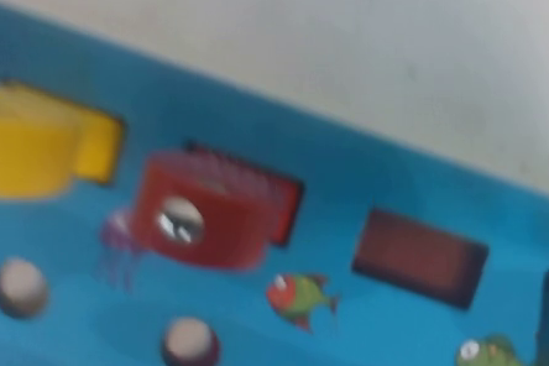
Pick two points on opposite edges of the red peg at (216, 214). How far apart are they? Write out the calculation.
True span ≈ 2.2 cm
Endpoints: (139, 192), (271, 230)
Span in the image = √((271 - 139)² + (230 - 192)²) = 137 px
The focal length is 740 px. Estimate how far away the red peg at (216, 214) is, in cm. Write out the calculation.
Depth = focal length · true span / span in the image = 740 · 2.2 / 137 = 11.9 cm
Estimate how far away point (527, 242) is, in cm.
15.1
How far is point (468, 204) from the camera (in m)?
0.15
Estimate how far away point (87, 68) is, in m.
0.15
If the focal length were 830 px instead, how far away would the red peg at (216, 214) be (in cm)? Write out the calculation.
Depth = focal length · true span / span in the image = 830 · 2.2 / 137 = 13.3 cm
